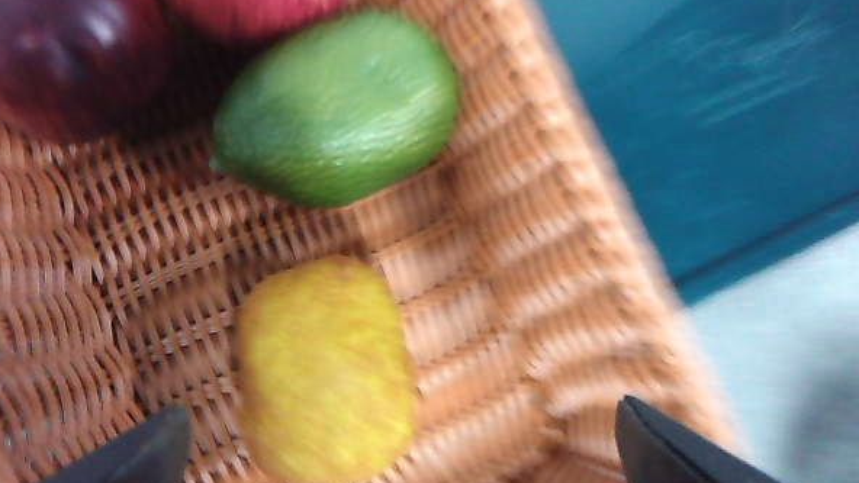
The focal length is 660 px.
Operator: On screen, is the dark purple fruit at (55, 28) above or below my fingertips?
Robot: Above
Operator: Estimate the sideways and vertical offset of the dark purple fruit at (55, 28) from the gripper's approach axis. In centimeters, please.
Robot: 9.7 cm left, 6.7 cm up
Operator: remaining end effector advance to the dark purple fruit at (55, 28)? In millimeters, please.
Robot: Approx. 88 mm
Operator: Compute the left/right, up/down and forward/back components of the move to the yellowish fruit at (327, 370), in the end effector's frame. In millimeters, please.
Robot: 23 mm left, 24 mm down, 60 mm forward
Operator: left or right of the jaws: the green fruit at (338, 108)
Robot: Left
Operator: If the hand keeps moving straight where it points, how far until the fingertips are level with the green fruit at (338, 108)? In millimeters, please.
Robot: Approx. 97 mm
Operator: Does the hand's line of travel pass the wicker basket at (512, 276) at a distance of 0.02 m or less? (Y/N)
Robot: N
